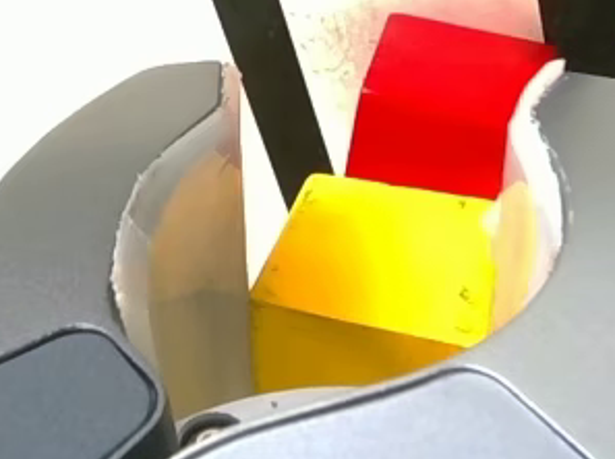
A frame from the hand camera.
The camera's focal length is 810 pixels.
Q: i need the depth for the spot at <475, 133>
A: approx. 167 millimeters
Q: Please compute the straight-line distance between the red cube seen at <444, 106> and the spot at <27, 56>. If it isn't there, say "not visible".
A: approx. 132 millimeters
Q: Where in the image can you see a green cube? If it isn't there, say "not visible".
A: not visible
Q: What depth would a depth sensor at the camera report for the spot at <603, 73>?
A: approx. 195 millimeters
